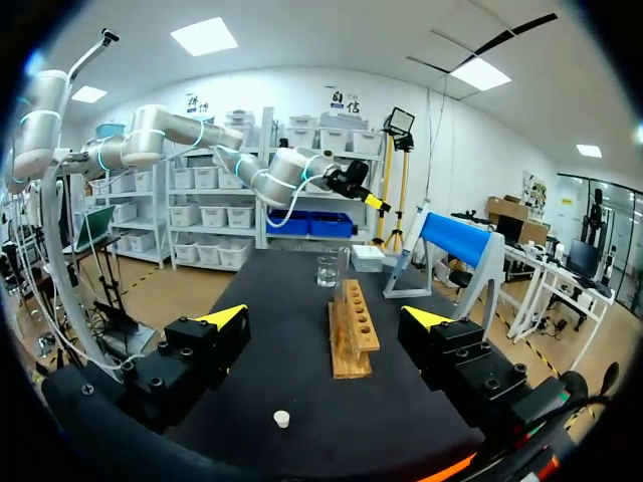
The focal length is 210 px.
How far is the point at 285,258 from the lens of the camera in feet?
2.820

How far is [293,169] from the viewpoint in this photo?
1.870 ft

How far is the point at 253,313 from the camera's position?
479 millimetres

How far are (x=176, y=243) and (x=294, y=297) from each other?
2.312 m

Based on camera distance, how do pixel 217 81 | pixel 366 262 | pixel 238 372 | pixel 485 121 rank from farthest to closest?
pixel 485 121 → pixel 217 81 → pixel 366 262 → pixel 238 372

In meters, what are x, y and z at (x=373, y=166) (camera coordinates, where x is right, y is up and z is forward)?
(0.547, 0.796, 2.313)

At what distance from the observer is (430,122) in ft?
7.783

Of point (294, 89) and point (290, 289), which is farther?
point (294, 89)

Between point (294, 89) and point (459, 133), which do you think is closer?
point (294, 89)

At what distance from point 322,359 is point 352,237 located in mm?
1829

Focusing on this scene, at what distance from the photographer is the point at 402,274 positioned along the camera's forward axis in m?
0.761

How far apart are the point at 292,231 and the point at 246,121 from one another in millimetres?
1253

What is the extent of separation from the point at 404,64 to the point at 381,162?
1.388 m

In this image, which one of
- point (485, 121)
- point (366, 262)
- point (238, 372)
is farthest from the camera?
point (485, 121)

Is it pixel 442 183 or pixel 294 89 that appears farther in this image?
pixel 442 183

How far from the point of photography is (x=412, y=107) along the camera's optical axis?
91.25 inches

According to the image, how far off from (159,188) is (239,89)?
163.2 centimetres

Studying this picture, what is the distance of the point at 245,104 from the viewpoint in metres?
2.189

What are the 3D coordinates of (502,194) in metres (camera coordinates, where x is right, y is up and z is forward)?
(3.099, 0.717, 2.696)

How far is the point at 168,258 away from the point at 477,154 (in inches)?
191.37

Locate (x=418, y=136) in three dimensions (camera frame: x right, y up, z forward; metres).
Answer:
(1.239, 1.326, 2.420)

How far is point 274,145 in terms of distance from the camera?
223.9cm

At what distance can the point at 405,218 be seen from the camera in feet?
8.789
